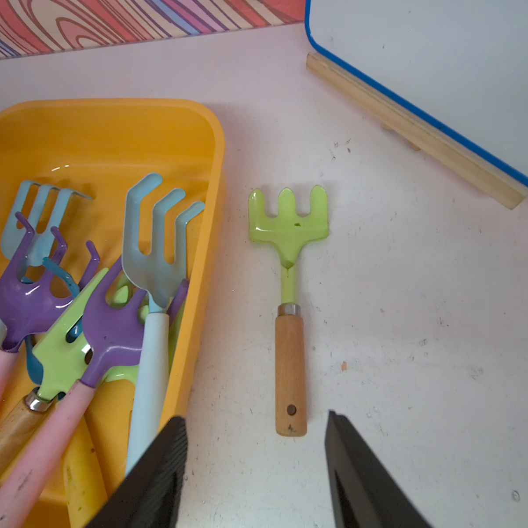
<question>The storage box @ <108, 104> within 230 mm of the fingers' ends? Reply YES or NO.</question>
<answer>NO</answer>
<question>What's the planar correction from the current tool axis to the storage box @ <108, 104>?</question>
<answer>left by 141 mm, up by 89 mm</answer>
